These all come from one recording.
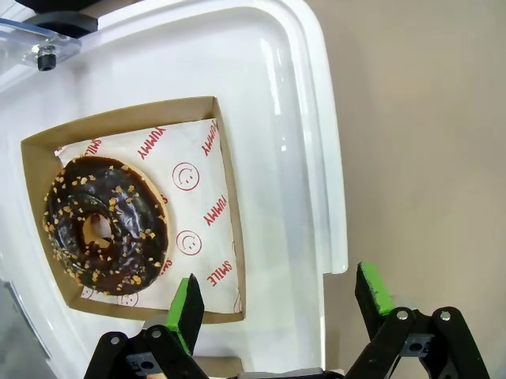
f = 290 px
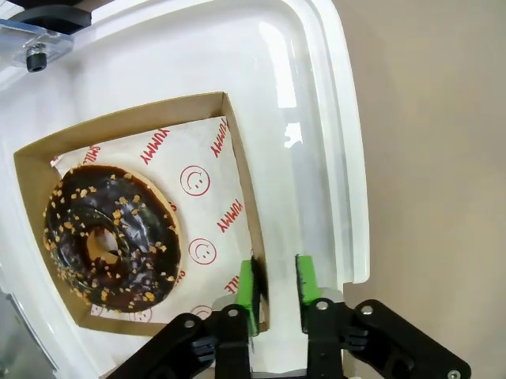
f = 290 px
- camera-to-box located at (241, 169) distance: 5.8in
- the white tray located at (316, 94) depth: 5.4in
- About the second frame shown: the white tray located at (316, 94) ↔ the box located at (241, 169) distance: 2.2in
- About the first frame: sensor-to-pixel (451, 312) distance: 3.2in
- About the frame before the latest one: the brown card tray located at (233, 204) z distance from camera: 6.4in
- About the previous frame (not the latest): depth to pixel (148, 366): 3.6in
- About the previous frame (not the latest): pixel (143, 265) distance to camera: 6.1in
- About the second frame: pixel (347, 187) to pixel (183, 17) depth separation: 0.9in
